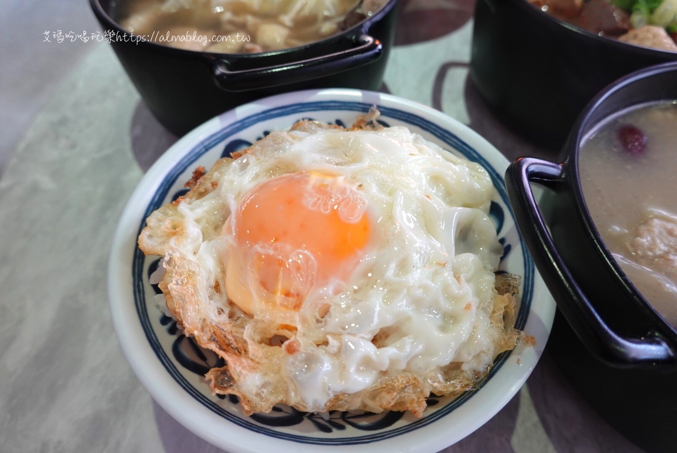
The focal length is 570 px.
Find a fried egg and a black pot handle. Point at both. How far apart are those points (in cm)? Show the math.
Fried egg: pixel (337, 270), depth ≈ 17.2 cm
Black pot handle: pixel (298, 67), depth ≈ 20.4 cm
Difference across the image ≈ 7.2 cm
Depth difference = 20.4 - 17.2 = 3.2 cm
Straight-line distance = √(difference across the image² + depth difference²) = √(7.2² + 3.2²) = 7.9 cm
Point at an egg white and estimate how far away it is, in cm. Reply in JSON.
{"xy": [393, 273], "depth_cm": 16.9}
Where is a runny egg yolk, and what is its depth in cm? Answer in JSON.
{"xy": [294, 240], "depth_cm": 17.6}
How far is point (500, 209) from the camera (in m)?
0.198
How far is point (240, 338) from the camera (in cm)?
16.7
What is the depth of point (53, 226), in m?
0.252
